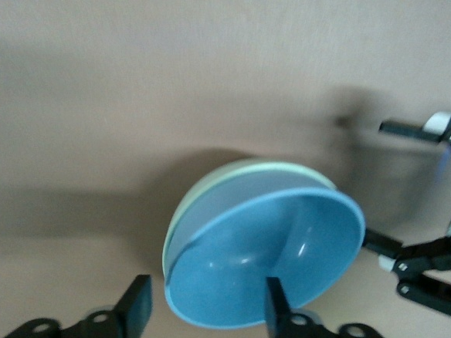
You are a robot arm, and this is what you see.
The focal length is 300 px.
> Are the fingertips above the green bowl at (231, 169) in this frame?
no
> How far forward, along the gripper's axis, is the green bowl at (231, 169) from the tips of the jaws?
0.031 m
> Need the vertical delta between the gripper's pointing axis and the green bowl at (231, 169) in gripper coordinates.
0.071 m up
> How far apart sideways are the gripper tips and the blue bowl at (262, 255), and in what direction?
0.041 m right
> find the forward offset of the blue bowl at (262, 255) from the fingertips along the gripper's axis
0.087 m
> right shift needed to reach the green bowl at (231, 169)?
yes
